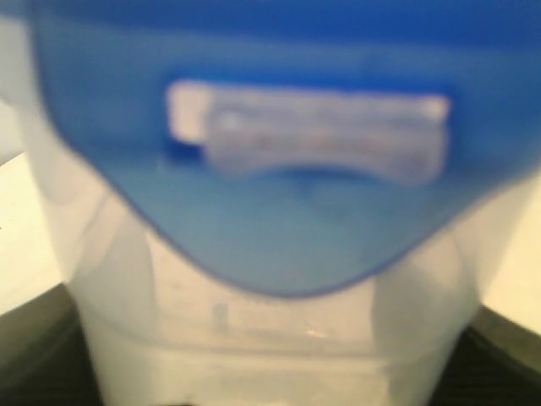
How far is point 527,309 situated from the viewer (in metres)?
0.256

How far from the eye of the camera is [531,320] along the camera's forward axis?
24.8cm

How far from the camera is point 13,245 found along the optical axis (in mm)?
345

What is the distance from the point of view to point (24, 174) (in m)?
0.457

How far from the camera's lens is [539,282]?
0.275 meters

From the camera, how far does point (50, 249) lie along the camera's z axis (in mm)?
338
